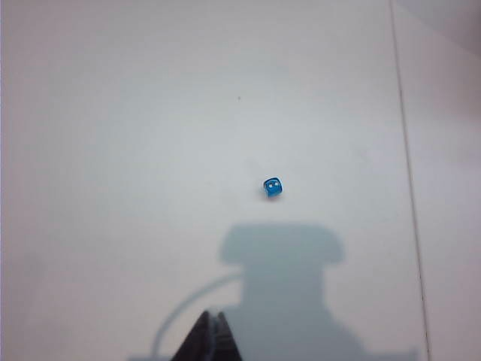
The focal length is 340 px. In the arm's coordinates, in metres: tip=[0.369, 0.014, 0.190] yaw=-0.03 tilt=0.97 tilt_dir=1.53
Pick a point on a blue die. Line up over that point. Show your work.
Blue die: at (273, 187)
Spot straight below the gripper: (228, 325)
Error right in the picture ≈ 0.030 m
Error up in the picture ≈ 0.096 m
Picture right, in the arm's axes = (cos(yaw), sin(yaw)) = (cos(-0.03), sin(-0.03)) = (1.000, -0.030)
Picture up, in the arm's axes = (-sin(yaw), cos(yaw)) = (0.030, 1.000)
Move = error right × picture right + error up × picture up = 0.030 × (1.000, -0.030) + 0.096 × (0.030, 1.000) = (0.033, 0.095) m
New position = tip + move = (0.369, 0.014) + (0.033, 0.095) = (0.402, 0.109) m
Length of the move = √(0.033² + 0.095²) = 0.101 m
Lined up already (within 0.02 m)? 0.101 ≥ 0.02, so no
